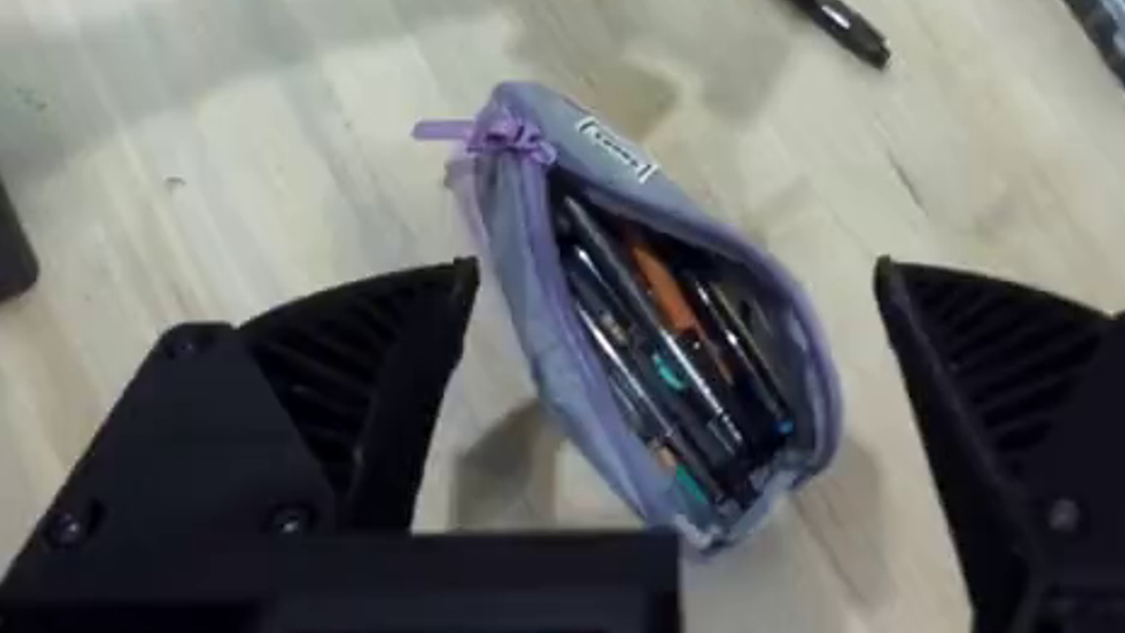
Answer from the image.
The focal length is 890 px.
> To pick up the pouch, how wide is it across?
9.1 cm, roughly.
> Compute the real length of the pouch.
I make the pouch about 20.5 cm.
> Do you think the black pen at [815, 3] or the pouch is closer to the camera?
The pouch is closest.
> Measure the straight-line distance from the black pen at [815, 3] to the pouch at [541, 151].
Around 19.4 cm.
